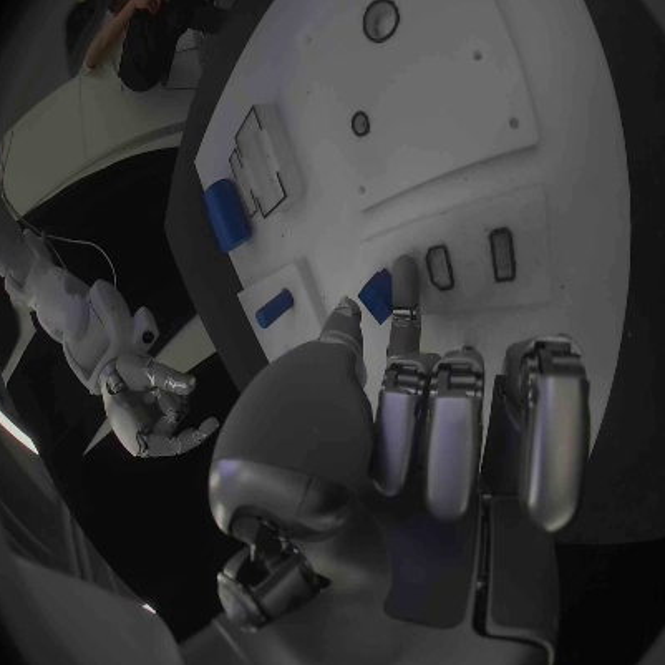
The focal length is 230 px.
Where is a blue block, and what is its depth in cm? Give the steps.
Position in the image: (226, 213)
Edge pixels: (216, 183), (237, 246)
Apparent span = √((237 − 216)² + (246 − 183)²) = 66 px
True span ≈ 6.2 cm
Distance = focal length × true span ÷ apparent span = 230 × 6.2 ÷ 66 = 21.6 cm
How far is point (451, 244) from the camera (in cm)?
12.0
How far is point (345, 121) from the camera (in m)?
0.117
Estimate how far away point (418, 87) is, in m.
0.088
